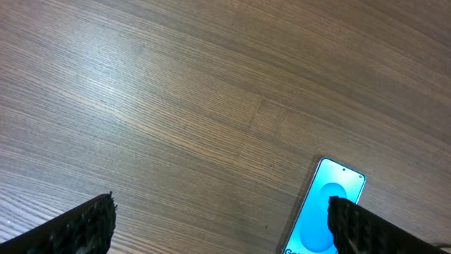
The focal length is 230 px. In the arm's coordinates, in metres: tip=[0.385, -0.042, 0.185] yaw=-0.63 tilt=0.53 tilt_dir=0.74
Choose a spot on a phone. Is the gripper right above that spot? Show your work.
Phone: at (337, 180)
Where the gripper would land: (207, 163)
Gap right in the picture: about 0.174 m
Gap up in the picture: about -0.024 m
Picture right, in the arm's axes = (cos(yaw), sin(yaw)) = (cos(-0.63), sin(-0.63)) = (0.808, -0.589)
Picture up, in the arm's axes = (-sin(yaw), cos(yaw)) = (0.589, 0.808)
Move = gap right * picture right + gap up * picture up = 0.174 * (0.808, -0.589) + (-0.024) * (0.589, 0.808) = (0.126, -0.122) m
Goal = tip + move = (0.385, -0.042) + (0.126, -0.122) = (0.511, -0.164) m
Distance to move = sqrt(0.126^2 + (-0.122)^2) = 0.175 m
Lined up (within 0.02 m)? 0.175 >= 0.02, so no
